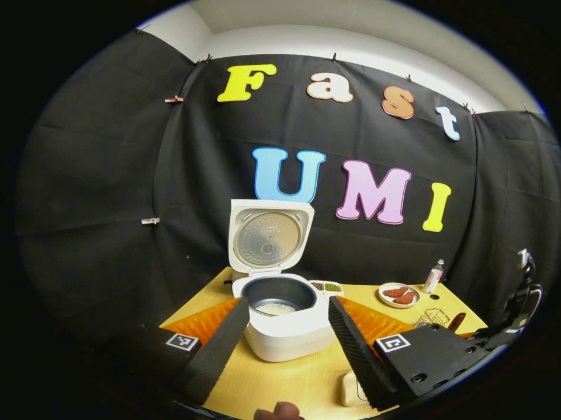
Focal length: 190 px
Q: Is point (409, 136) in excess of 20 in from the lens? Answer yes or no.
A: Yes
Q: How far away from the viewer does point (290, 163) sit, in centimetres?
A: 79.7
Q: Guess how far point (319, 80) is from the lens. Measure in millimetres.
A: 722
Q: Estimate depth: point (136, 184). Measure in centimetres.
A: 68.9
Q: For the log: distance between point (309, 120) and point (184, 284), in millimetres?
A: 1187
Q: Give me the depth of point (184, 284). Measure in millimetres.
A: 904
